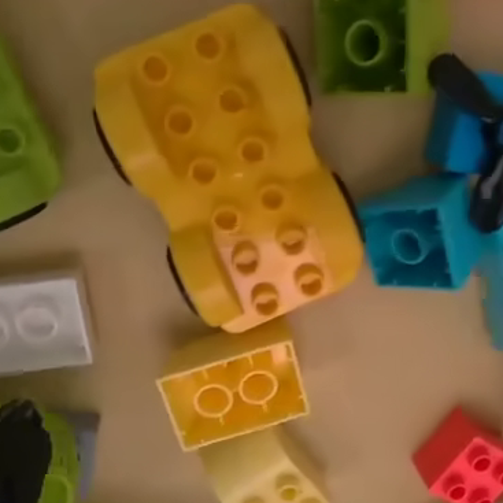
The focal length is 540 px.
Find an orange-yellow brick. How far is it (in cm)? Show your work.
Pixel: (235, 388)
Edges: (165, 404), (297, 363)
Size in the image = sqrt((297 - 165)^2 + (404 - 363)^2) = 138 px
Real size ≈ 4.8 cm
Distance = focal length * real size / size in the image = 540 * 4.8 / 138 = 18.8 cm
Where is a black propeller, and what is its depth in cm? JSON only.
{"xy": [498, 130], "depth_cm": 17.0}
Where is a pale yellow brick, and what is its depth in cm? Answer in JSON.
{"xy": [266, 487], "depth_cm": 20.8}
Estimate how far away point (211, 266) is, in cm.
16.5
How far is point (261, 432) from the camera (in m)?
0.212
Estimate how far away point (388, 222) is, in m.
0.186
